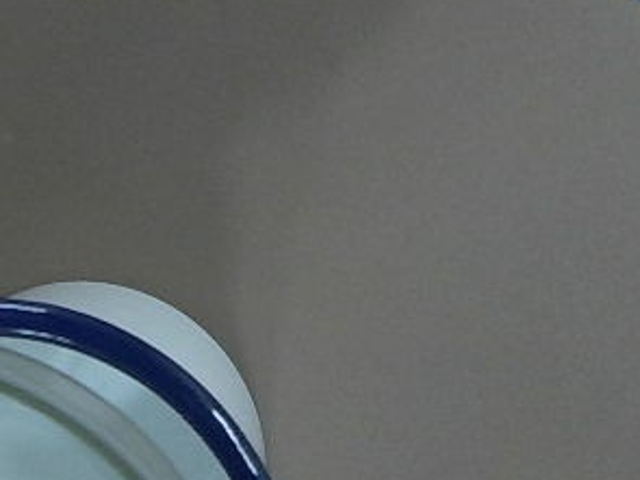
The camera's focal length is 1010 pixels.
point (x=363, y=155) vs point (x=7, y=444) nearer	Point (x=7, y=444).
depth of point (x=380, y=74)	27.6 centimetres.
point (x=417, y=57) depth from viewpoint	27.7 centimetres.
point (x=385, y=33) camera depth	27.6 centimetres.
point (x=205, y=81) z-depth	27.4 centimetres.
